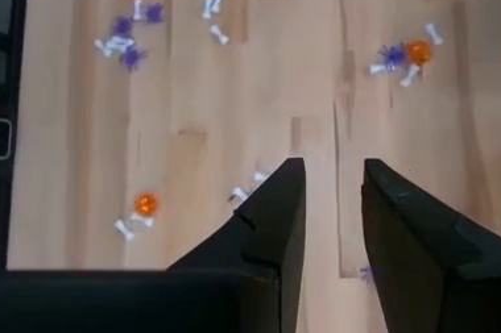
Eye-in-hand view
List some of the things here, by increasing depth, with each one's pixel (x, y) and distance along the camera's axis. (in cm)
purple plastic spider: [394, 58], 42.1 cm
purple plastic spider: [132, 57], 47.1 cm
purple plastic spider: [154, 13], 47.4 cm
purple plastic spider: [121, 28], 47.9 cm

